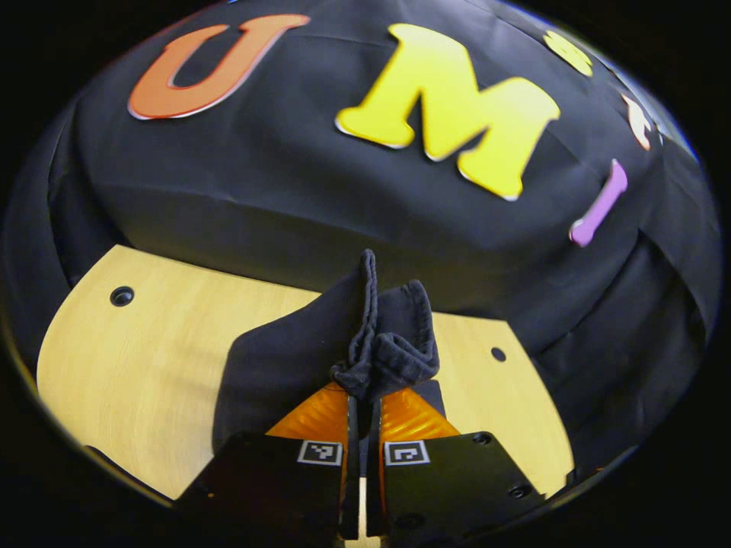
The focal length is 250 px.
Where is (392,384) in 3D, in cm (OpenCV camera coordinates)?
(1.3, 6.0, 10.5)

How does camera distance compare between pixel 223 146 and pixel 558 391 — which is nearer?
pixel 223 146

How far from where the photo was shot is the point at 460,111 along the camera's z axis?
0.936ft

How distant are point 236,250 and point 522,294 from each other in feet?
2.337

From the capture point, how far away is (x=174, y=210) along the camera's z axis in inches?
14.95

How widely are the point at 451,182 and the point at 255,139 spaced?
13.63 inches

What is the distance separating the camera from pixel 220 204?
0.392m

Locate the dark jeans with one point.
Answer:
(384, 339)

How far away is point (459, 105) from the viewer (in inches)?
10.93

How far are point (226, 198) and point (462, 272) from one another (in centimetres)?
52.4

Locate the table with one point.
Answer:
(136, 357)

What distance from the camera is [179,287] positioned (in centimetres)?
41.5

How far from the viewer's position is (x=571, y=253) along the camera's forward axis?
18.37 inches

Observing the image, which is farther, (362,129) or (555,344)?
(555,344)

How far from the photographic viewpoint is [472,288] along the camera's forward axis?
0.552 metres

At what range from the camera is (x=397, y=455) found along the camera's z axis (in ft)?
0.183

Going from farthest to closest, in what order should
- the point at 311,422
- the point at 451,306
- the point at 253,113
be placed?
the point at 451,306 → the point at 253,113 → the point at 311,422

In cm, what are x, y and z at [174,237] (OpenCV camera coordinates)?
(-43.3, -9.8, 42.3)

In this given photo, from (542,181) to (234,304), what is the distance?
690 mm
